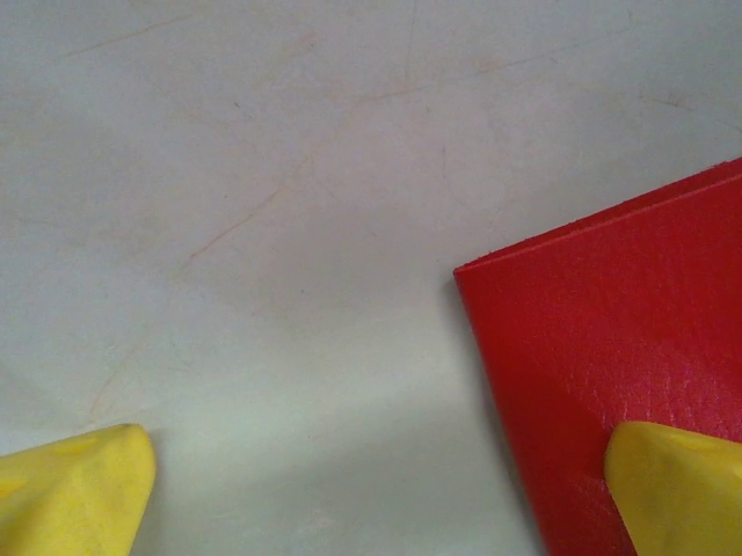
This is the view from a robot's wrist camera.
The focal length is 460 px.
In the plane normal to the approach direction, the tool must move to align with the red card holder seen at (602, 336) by 4.7 cm right and 1.9 cm up.
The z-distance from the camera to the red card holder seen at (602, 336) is 9.6 cm.
